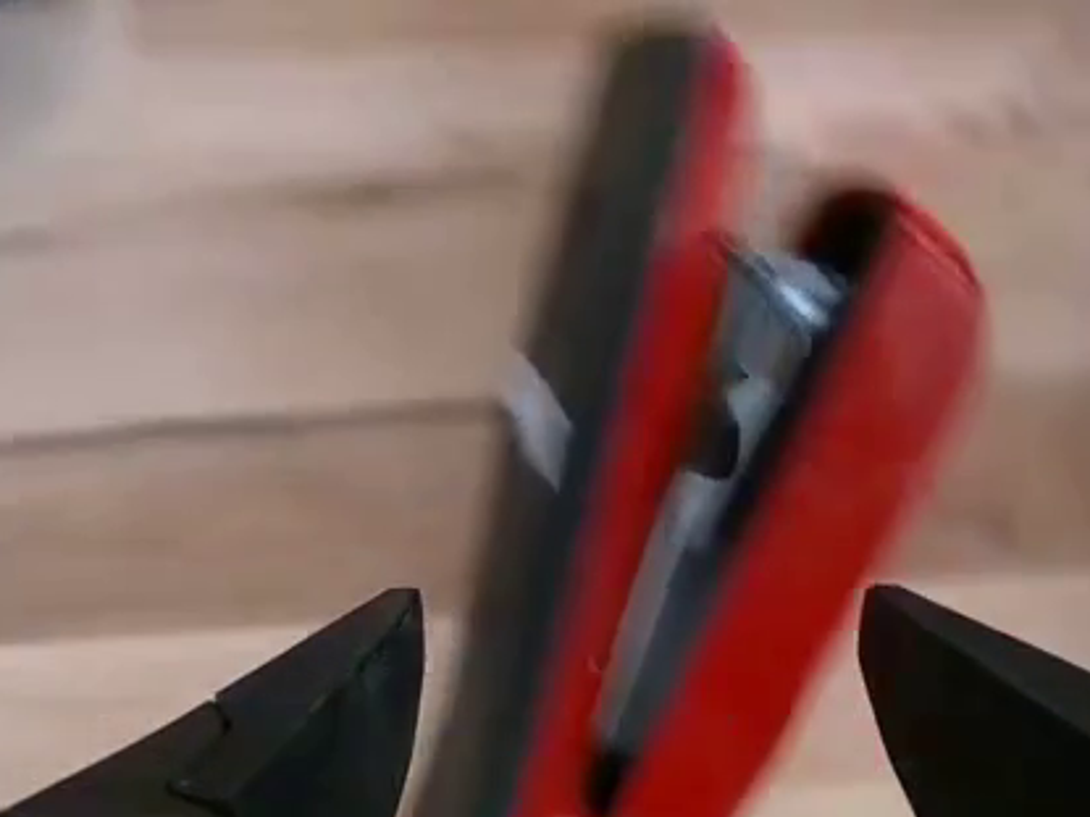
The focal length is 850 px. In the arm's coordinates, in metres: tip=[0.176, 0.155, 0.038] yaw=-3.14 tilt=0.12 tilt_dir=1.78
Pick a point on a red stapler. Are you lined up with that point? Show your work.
Red stapler: at (707, 476)
Where the gripper would land: (648, 573)
Offset right in the image ≈ 0.008 m
Offset up in the image ≈ 0.013 m
Image right, in the arm's axes = (cos(yaw), sin(yaw)) = (cos(-3.14), sin(-3.14)) = (-1.000, -0.002)
Image up, in the arm's axes = (-sin(yaw), cos(yaw)) = (0.002, -1.000)
Move = offset right * image right + offset up * image up = 0.008 * (-1.000, -0.002) + 0.013 * (0.002, -1.000) = (-0.008, -0.013) m
Goal = tip + move = (0.176, 0.155) + (-0.008, -0.013) = (0.168, 0.142) m
Distance to move = sqrt((-0.008)^2 + (-0.013)^2) = 0.015 m
Lined up (within 0.02 m)? 0.015 < 0.02, so yes
